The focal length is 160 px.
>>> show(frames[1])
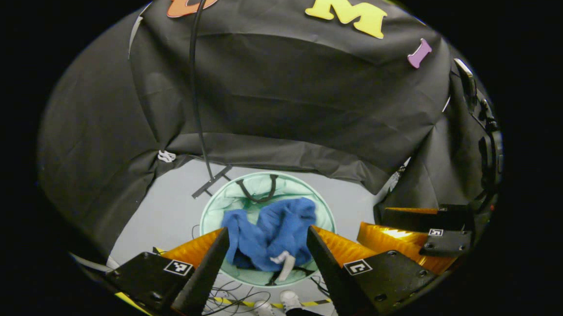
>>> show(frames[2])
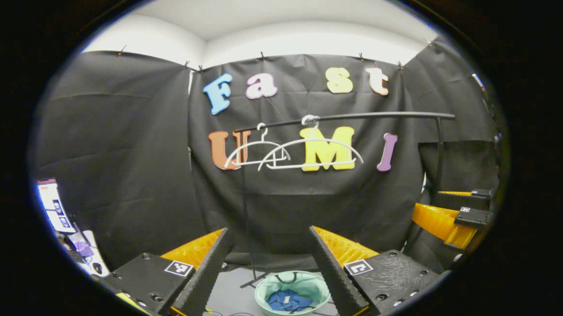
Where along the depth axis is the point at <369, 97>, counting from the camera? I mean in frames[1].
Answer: 55 cm.
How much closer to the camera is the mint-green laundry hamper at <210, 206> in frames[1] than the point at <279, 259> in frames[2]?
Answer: 59 cm.
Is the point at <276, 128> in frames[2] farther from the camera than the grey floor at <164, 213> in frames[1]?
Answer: Yep.
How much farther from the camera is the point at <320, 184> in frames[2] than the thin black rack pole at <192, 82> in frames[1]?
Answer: 51 cm.
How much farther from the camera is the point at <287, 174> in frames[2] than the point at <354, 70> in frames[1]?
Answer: 44 cm.
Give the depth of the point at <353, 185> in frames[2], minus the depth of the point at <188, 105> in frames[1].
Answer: 28 cm.
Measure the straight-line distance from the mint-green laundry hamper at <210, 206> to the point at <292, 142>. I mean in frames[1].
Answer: 57 cm.
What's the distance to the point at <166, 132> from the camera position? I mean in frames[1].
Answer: 63 cm.
